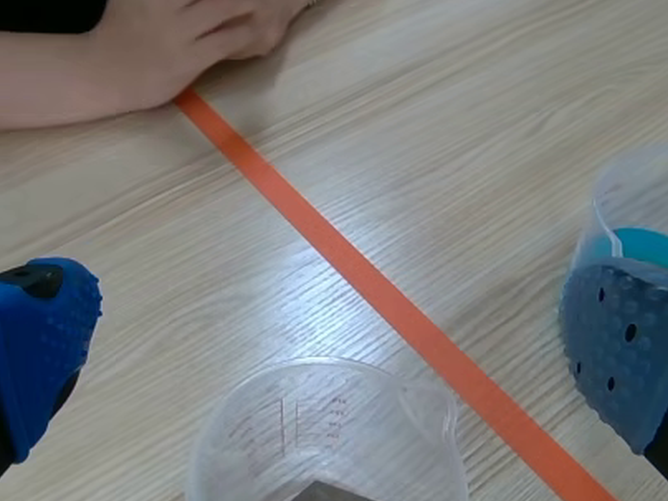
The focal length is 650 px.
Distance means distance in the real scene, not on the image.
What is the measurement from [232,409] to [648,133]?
0.38 metres

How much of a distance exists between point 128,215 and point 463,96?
0.857ft

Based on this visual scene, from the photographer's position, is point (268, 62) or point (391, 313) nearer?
point (391, 313)

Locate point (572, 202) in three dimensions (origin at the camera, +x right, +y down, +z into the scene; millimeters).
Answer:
(152, -31, 429)

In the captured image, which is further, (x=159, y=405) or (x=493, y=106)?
(x=493, y=106)

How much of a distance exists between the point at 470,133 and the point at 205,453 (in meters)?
0.32

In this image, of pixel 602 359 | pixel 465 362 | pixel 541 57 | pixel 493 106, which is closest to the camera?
pixel 602 359

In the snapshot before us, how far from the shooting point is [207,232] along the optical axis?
1.317 feet

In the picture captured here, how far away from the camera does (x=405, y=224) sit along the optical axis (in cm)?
41.2

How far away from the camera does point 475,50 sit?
0.54 metres

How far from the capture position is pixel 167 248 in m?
0.39

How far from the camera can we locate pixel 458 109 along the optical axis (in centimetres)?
48.6

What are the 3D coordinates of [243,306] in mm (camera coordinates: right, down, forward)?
(-51, 32, 366)

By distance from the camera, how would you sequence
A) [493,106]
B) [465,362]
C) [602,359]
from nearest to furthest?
[602,359] < [465,362] < [493,106]

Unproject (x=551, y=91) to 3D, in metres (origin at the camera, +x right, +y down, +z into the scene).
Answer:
(0.162, -0.119, 0.503)

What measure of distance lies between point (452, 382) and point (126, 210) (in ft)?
0.74

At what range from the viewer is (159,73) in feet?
1.49

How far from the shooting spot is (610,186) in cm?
34.1

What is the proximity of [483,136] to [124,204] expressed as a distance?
25.2 cm

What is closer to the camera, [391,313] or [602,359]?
[602,359]

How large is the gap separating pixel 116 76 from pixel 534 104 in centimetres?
30.5

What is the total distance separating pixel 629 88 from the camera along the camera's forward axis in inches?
20.04

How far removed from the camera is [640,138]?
1.551 ft
